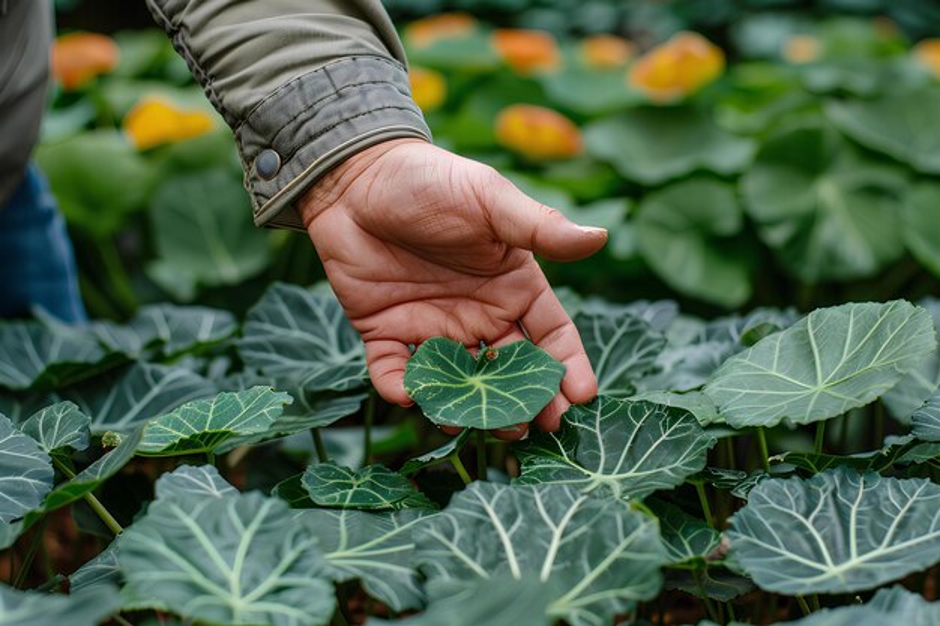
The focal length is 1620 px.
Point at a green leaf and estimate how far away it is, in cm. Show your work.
Location: (825, 364)
Endpoints: (717, 403), (933, 325)
Apparent size = √((933 - 717)² + (403 - 325)²) = 230 px
Physical size ≈ 11.8 cm
Depth = focal length × physical size / apparent size = 1620 × 11.8 / 230 = 83.1 cm
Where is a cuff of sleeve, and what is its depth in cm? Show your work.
Location: (322, 129)
Endpoints: (245, 185), (404, 71)
Apparent size = √((404 - 245)² + (185 - 71)²) = 196 px
Physical size ≈ 11.1 cm
Depth = focal length × physical size / apparent size = 1620 × 11.1 / 196 = 91.7 cm
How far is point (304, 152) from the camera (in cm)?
91.9
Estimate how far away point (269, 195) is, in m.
0.941
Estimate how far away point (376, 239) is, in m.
0.916
